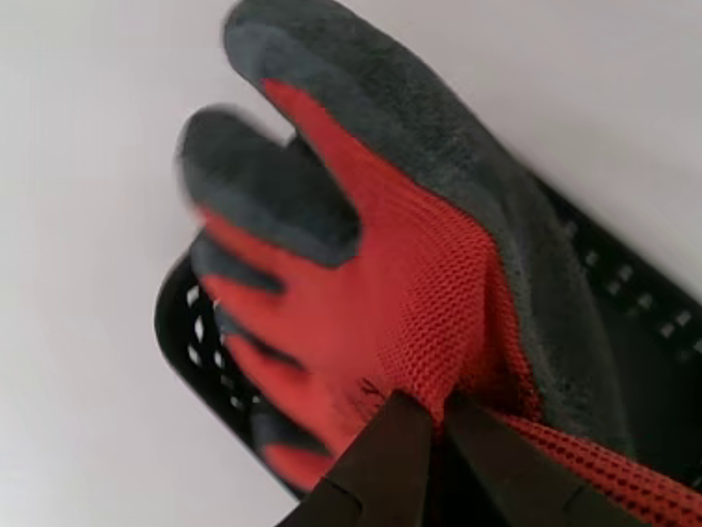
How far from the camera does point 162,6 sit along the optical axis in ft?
1.17

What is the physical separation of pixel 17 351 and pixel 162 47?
159mm

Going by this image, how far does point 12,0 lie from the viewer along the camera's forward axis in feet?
1.24

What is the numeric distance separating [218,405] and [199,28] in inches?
7.46

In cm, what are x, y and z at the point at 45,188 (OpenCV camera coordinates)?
(-14.7, -3.6, 34.9)

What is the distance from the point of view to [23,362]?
0.33 meters

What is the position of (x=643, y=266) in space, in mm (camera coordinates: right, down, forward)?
(108, 1, 262)

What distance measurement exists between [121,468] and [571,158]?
0.763 ft

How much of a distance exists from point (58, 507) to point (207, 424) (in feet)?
0.26

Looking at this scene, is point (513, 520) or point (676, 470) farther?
point (676, 470)

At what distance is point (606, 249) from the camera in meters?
0.27

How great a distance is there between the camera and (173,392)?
31.3 centimetres

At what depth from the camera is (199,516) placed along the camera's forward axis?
0.30 metres

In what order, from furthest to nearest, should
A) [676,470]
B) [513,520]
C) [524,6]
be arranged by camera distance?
[524,6], [676,470], [513,520]

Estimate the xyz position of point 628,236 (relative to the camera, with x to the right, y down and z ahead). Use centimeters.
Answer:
(11.1, -1.1, 28.6)

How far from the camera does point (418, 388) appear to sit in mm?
101

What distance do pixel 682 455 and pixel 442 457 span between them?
207 millimetres

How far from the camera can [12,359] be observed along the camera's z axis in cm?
33.3

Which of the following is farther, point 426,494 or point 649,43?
point 649,43

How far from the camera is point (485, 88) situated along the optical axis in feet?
1.02

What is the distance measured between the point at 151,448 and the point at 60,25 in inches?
8.51

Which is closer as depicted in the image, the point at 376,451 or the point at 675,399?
the point at 376,451

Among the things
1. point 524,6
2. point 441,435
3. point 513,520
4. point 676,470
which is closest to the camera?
point 513,520
